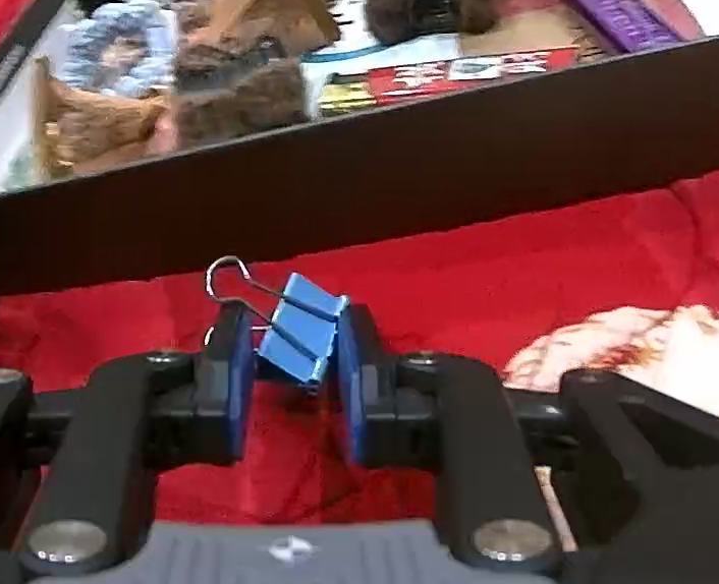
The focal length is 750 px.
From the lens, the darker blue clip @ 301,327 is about 14 cm away.
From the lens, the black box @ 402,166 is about 19 cm away.
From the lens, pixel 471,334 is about 18 cm away.
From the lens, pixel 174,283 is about 22 cm away.
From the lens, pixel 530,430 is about 9 cm away.
